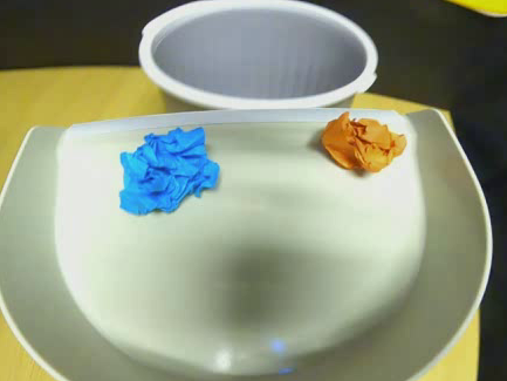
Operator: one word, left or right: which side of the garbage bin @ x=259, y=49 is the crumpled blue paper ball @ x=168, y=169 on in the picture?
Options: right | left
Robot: left
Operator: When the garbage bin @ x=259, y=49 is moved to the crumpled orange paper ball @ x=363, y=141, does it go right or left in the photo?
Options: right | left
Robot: right
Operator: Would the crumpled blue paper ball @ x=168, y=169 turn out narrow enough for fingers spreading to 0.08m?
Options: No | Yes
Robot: Yes
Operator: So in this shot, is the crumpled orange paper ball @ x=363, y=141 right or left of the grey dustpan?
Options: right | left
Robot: right
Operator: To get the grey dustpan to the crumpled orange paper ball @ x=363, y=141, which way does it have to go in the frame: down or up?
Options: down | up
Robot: up
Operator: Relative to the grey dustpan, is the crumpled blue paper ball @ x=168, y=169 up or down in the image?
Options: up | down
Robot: up
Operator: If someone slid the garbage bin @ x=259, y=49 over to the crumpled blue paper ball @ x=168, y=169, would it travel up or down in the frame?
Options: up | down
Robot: down
